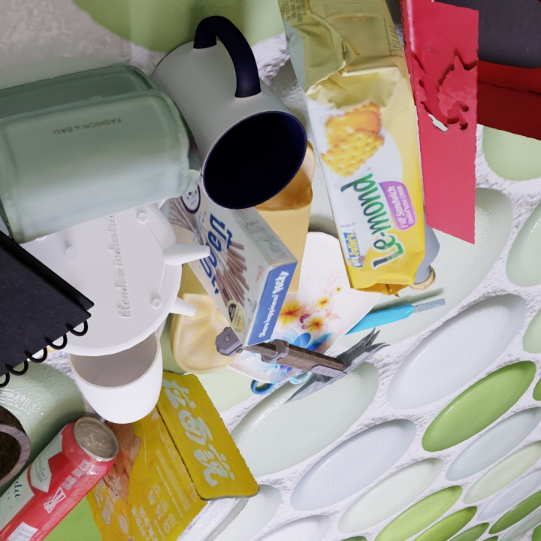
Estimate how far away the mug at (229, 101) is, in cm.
47.0
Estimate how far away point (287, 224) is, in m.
0.58
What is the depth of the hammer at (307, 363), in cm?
71.7
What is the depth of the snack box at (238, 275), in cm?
52.4
